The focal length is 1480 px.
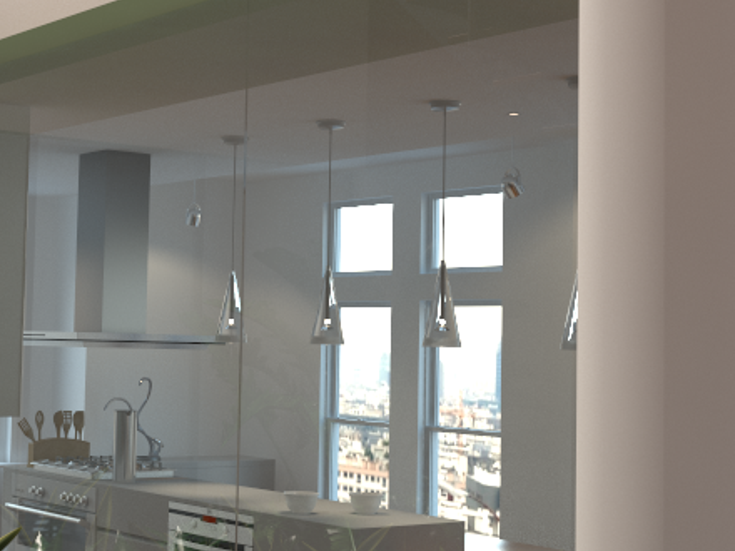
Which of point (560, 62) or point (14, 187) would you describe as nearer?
point (560, 62)

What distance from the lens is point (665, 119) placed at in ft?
3.34

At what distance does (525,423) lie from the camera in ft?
7.94

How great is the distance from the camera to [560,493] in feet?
7.74

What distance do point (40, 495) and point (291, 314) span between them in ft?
3.56

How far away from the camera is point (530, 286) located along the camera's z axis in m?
2.43

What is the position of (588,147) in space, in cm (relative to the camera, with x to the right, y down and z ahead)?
(16, -9, 110)

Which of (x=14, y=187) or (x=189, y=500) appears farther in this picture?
(x=14, y=187)

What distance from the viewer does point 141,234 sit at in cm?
332

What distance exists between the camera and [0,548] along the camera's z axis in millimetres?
3360

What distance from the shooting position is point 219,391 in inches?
121

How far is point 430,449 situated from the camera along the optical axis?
2.58m

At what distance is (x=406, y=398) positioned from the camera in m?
2.63

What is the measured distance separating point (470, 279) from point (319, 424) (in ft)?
1.56

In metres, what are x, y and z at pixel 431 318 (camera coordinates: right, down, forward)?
(0.11, 0.07, 2.59)

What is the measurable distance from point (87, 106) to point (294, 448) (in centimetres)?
113

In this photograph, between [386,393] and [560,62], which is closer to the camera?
[560,62]

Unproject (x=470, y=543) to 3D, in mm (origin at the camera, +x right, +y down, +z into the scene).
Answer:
(168, 444, 2500)

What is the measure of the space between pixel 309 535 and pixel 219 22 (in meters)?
1.09

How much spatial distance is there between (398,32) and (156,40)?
0.82 meters

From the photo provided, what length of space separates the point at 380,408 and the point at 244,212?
57cm

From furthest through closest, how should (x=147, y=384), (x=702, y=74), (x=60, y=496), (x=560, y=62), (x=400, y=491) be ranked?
1. (x=60, y=496)
2. (x=147, y=384)
3. (x=400, y=491)
4. (x=560, y=62)
5. (x=702, y=74)

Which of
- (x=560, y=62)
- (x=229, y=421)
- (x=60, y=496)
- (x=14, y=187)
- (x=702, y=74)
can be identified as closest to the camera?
(x=702, y=74)
